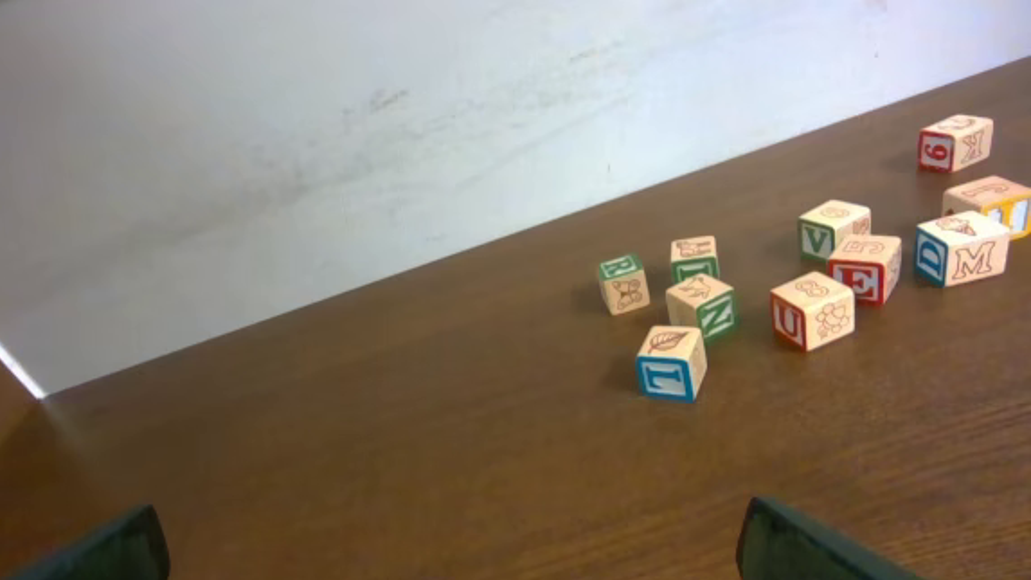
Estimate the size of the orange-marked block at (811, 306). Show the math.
Actual size ≈ 4.1 cm
Endpoints: (798, 277), (827, 343)
Apparent size = √((827 − 798)² + (343 − 277)²) = 72 px
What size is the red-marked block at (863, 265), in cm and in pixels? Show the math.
Actual size ≈ 4.1 cm
Endpoints: (860, 302), (866, 235)
Apparent size = √((866 − 860)² + (302 − 235)²) = 67 px
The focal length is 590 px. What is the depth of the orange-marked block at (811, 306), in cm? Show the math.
Depth = focal length × actual size / apparent size = 590 × 4.1 / 72 = 33.6 cm
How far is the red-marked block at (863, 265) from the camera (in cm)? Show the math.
Depth = focal length × actual size / apparent size = 590 × 4.1 / 67 = 36.1 cm
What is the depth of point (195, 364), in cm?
62.5
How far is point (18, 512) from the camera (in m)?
0.494
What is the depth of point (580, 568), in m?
0.275
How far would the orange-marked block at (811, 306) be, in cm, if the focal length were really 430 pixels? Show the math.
Depth = focal length × actual size / apparent size = 430 × 4.1 / 72 = 24.5 cm
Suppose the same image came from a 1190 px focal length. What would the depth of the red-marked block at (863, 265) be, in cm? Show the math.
Depth = focal length × actual size / apparent size = 1190 × 4.1 / 67 = 72.8 cm
